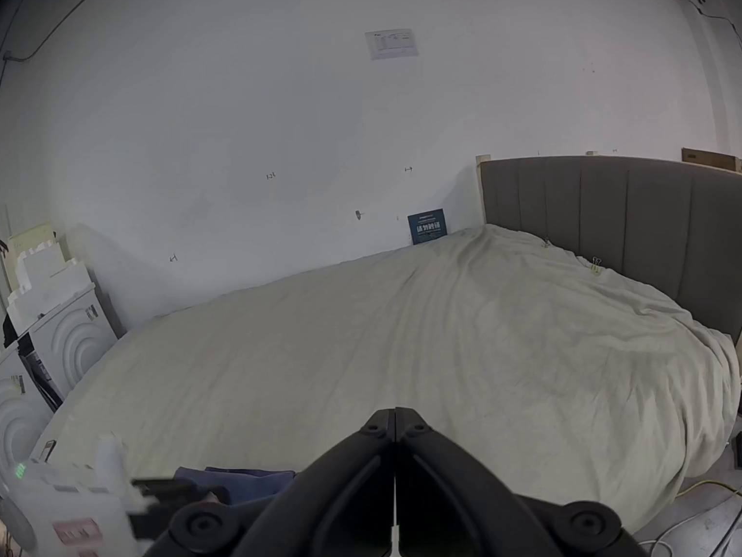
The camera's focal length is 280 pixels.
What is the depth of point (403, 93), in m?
1.03
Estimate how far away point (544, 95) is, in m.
1.09
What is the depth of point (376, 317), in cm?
64.9
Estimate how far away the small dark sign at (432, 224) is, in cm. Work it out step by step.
Real size ≈ 17.6 cm
Edge pixels: (410, 230), (445, 222)
Size in the image = √((445 - 410)² + (230 - 222)²) = 36 px
Distance from the camera = focal length × real size / size in the image = 280 × 17.6 / 36 = 136.9 cm
